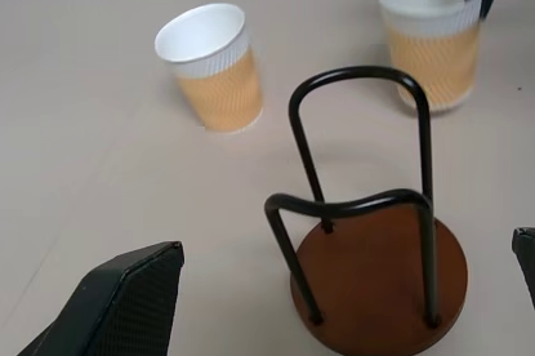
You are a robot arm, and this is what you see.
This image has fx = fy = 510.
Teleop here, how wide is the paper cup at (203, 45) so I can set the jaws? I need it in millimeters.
59 mm
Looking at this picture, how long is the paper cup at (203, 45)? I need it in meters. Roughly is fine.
0.09 m
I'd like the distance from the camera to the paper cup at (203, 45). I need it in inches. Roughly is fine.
15 in
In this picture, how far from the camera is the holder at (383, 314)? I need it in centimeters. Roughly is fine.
27 cm
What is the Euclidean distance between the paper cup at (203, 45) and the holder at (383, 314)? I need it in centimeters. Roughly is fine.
24 cm
